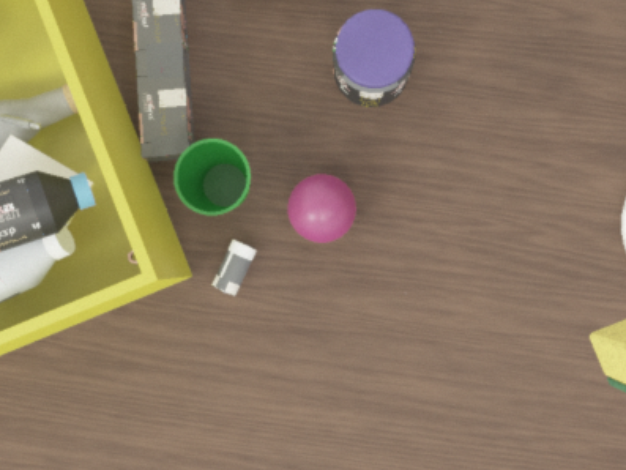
Measured from the camera, the ball @ [322, 208] is 816 millimeters away.
Pixel [78, 432] sits 884 millimeters from the camera.
From the lens, pixel [33, 245] is about 767 millimeters away.
From the ball @ [322, 208] to pixel [78, 432] it is 339 millimeters.
From the viewpoint of this photo, pixel [21, 27] is 895 millimeters away.
Pixel [439, 295] is at a depth of 876 millimeters.
As far as I can tell, pixel [70, 300] is 886 millimeters from the camera.
